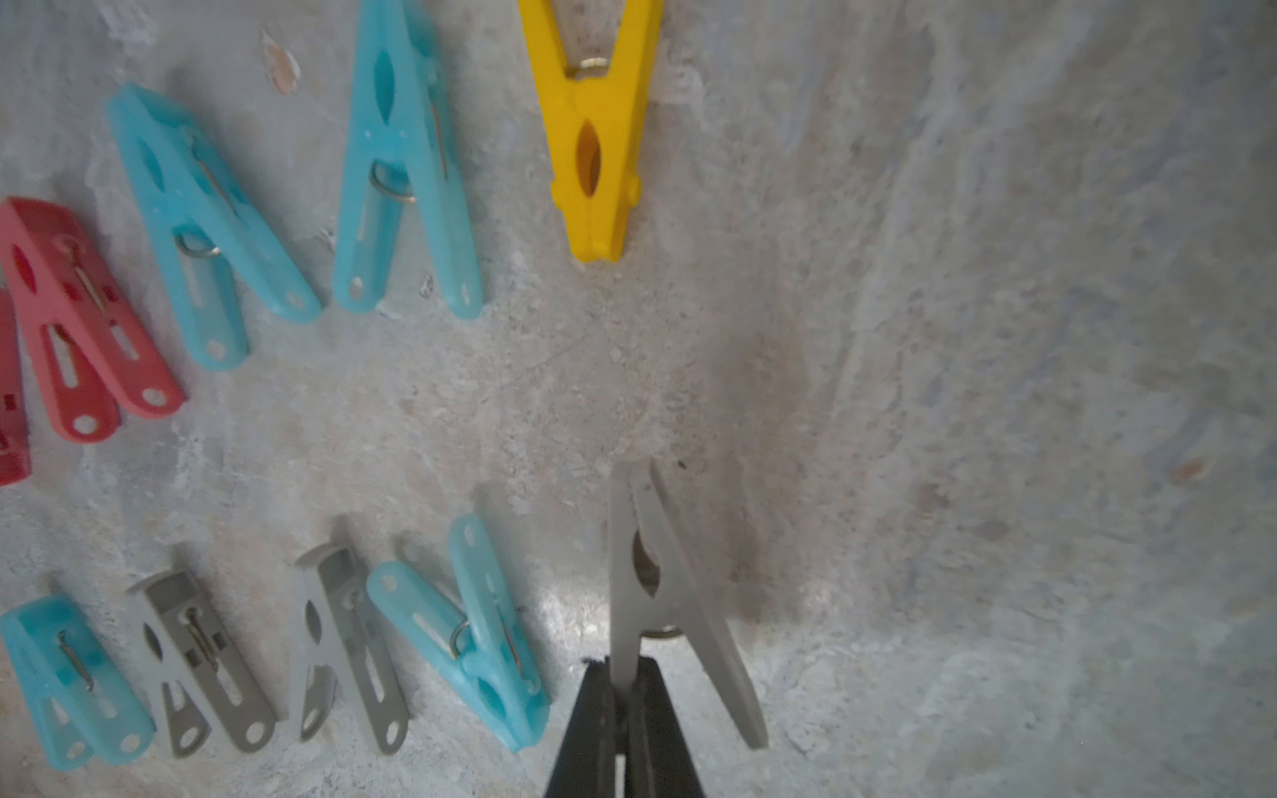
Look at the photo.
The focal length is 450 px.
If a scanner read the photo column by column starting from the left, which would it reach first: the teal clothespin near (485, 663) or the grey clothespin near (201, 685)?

The grey clothespin.

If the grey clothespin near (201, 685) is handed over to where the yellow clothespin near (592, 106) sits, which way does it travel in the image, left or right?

Right.

